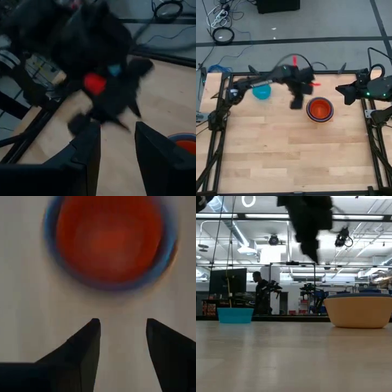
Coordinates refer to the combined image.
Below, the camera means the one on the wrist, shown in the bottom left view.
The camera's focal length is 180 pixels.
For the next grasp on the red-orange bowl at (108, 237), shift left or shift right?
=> Left for the red-orange bowl at (108, 237).
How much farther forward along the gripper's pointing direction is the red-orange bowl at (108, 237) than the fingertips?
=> Close to 16.8 centimeters.
